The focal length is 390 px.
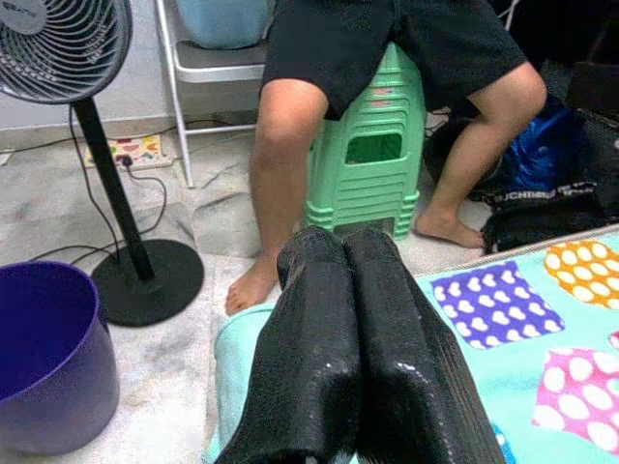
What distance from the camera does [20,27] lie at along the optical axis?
52.8cm

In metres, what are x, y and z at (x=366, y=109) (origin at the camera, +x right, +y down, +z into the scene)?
(0.125, -0.268, 0.880)

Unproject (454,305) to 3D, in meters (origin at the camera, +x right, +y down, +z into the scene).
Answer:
(0.177, 0.094, 0.485)

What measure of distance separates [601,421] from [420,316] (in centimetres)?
45.6

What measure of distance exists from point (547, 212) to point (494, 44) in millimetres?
472

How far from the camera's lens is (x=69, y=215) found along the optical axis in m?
1.174

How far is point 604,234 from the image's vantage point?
0.605 meters

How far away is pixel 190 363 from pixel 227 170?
0.714 m

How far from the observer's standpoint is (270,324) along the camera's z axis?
6.6 cm

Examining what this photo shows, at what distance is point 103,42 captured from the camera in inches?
22.05

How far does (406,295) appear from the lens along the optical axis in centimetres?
6.8

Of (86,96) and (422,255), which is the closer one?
(86,96)

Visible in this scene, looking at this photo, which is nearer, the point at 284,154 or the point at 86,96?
the point at 86,96

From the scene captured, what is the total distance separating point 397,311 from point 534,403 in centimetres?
43.0

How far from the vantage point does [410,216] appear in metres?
1.098

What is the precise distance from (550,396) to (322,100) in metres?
0.560

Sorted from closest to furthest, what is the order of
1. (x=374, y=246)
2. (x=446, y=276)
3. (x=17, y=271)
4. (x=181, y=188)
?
(x=374, y=246) < (x=446, y=276) < (x=17, y=271) < (x=181, y=188)

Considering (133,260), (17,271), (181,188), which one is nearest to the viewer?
(17,271)

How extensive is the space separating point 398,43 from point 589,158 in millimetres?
623

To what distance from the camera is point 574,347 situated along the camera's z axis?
17.77 inches

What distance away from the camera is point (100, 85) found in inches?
23.09

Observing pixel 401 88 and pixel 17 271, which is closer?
pixel 17 271

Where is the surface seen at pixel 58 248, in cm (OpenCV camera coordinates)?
(-68.8, 5.2, 107.2)
